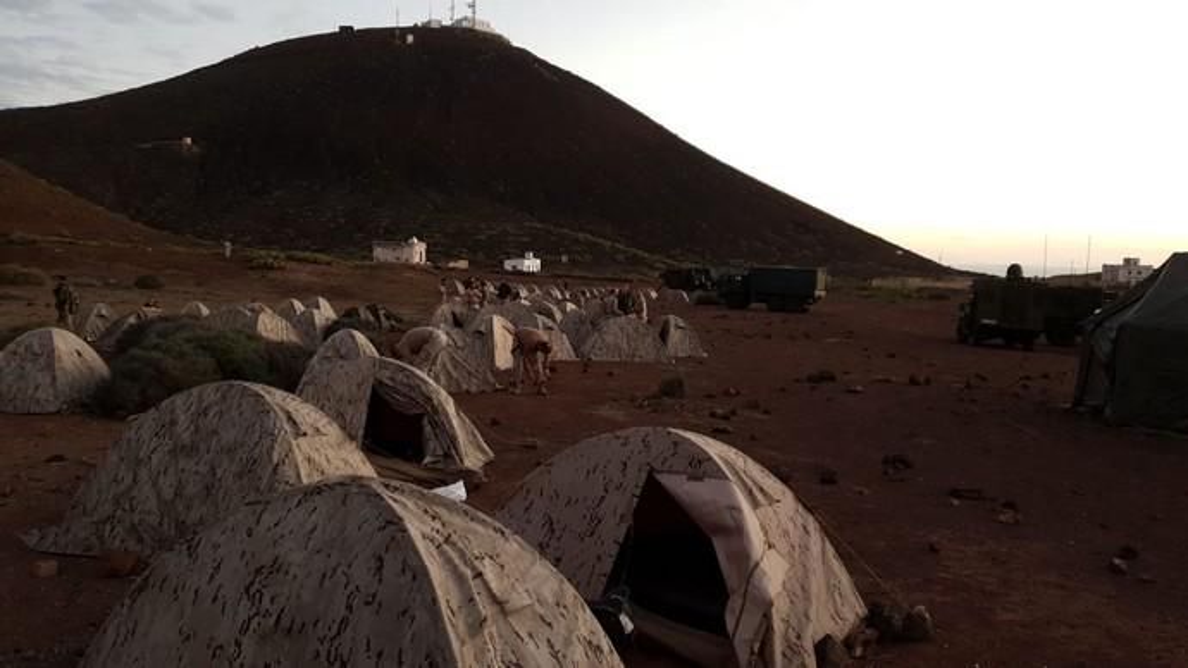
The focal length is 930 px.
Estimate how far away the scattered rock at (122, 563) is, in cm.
747.3
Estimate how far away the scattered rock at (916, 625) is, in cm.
697.3
